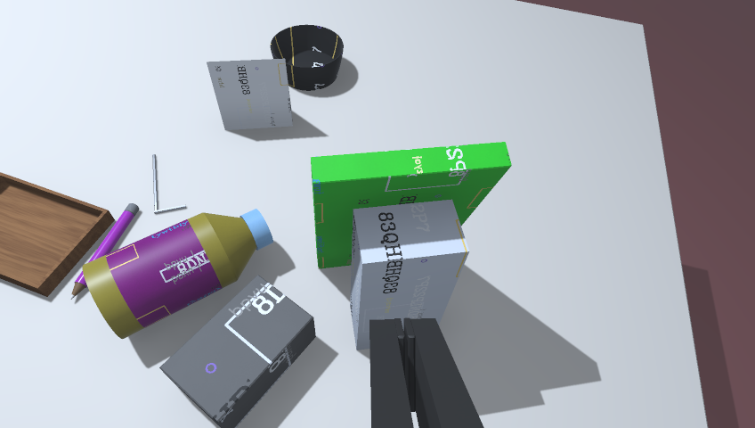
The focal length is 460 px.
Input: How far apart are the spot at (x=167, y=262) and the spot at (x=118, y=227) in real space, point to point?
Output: 10 cm.
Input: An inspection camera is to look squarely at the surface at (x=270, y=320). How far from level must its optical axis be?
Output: 90°.
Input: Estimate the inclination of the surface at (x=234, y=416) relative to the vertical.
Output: 0°.
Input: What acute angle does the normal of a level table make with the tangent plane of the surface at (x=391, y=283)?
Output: 0°.
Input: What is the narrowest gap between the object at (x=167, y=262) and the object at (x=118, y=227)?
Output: 2 cm.
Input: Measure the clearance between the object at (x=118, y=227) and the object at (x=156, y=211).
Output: 1 cm.
